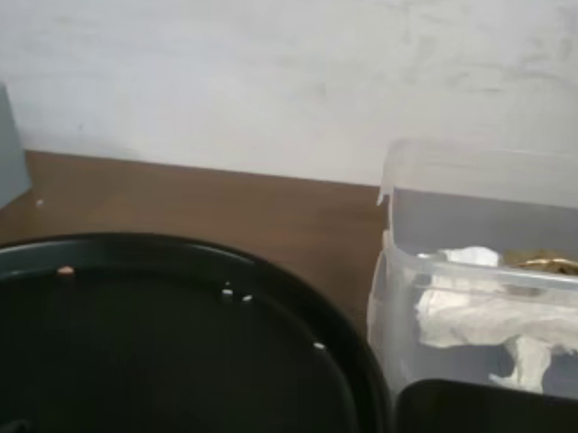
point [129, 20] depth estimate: 60 cm
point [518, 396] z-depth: 28 cm
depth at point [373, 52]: 56 cm
